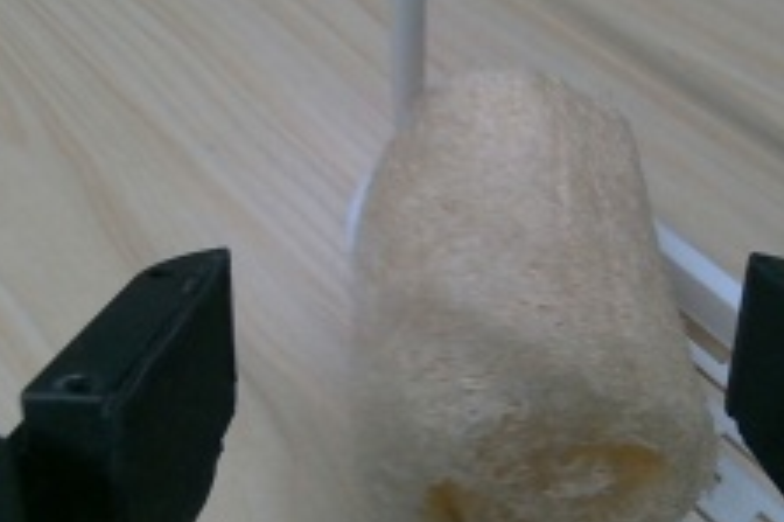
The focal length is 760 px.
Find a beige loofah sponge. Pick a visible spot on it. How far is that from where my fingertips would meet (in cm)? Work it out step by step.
Where the fingertips would meet: at (468, 285), depth ≈ 11.2 cm
Beige loofah sponge: at (537, 425), depth ≈ 11.2 cm
Ahead = object depth − fingertip depth = 11.2 − 11.2 = 0.0 cm
Right of the fingertips ≈ 1.0 cm
Down from the fingertips ≈ 2.1 cm
Distance = √(ahead² + right² + down²) = √(0.0² + 1.0² + 2.1²) = 2.3 cm
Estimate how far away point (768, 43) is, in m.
0.236
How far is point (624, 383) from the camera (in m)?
0.112
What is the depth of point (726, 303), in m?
0.178
